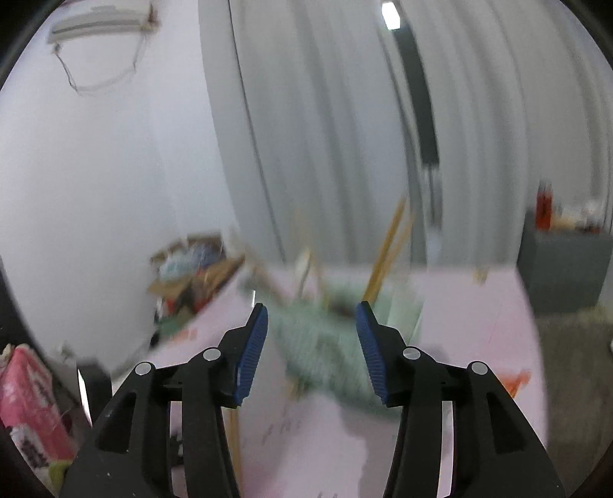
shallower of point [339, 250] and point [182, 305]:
point [182, 305]
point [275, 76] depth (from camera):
98.0 cm
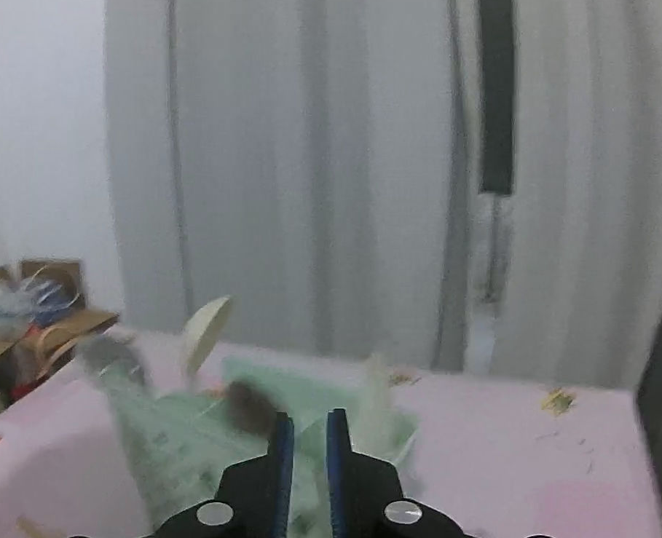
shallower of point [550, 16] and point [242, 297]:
point [550, 16]
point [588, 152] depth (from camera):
87.7 cm
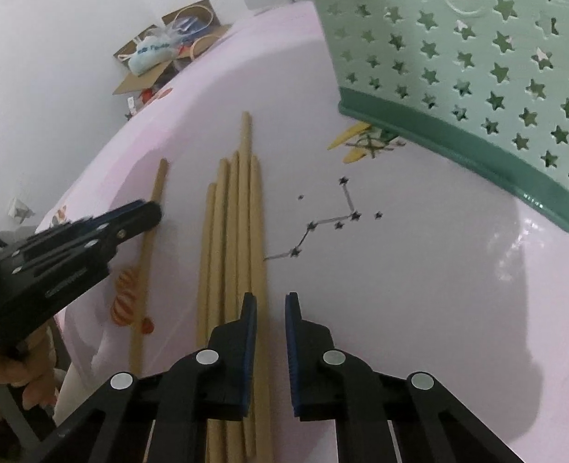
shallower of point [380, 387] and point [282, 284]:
point [380, 387]
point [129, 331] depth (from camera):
15.4 cm
